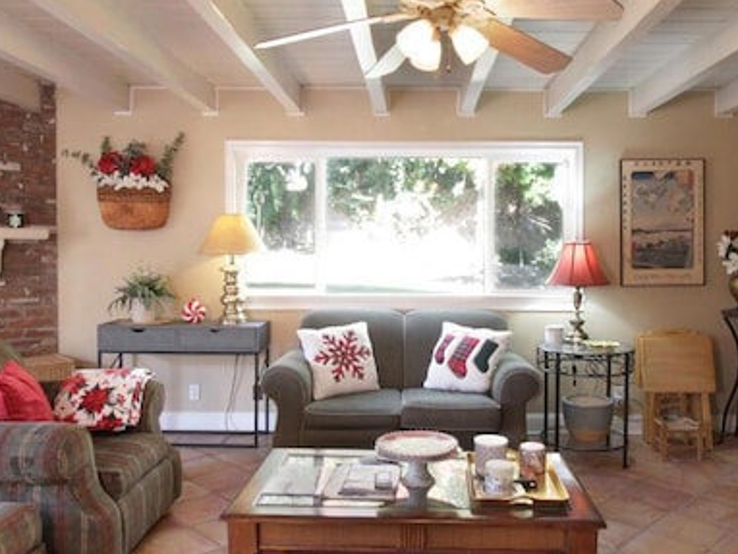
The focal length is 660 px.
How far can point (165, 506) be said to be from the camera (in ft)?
10.1

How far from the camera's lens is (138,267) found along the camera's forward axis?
15.3 feet

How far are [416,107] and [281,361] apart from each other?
2025mm

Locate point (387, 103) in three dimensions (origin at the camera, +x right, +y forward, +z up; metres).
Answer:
(0.13, 4.47, 1.17)

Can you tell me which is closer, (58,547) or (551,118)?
(58,547)

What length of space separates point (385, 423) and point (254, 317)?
1514mm

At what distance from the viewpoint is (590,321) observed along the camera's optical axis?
4.55 meters

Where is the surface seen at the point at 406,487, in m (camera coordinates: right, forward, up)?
(0.13, 2.24, -0.72)

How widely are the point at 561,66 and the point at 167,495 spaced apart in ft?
8.40

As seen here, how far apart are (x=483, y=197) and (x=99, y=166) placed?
103 inches

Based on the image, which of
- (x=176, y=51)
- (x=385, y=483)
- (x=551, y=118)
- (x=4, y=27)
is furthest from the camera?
(x=551, y=118)

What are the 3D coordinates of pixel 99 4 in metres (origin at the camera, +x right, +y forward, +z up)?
(-1.17, 2.94, 1.18)

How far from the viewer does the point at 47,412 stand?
8.91 ft

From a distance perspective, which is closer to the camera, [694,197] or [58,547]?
[58,547]

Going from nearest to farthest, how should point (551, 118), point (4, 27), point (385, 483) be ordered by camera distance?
point (385, 483) < point (4, 27) < point (551, 118)

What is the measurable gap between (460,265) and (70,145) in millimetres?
2826

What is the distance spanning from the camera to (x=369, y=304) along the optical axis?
468 centimetres

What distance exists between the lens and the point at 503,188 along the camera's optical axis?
466cm

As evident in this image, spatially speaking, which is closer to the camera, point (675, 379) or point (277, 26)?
point (277, 26)

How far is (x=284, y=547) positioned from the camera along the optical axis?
2.12 m

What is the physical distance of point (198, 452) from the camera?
4.17 meters

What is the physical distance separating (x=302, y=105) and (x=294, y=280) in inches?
48.3

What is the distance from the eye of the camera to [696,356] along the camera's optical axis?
167 inches
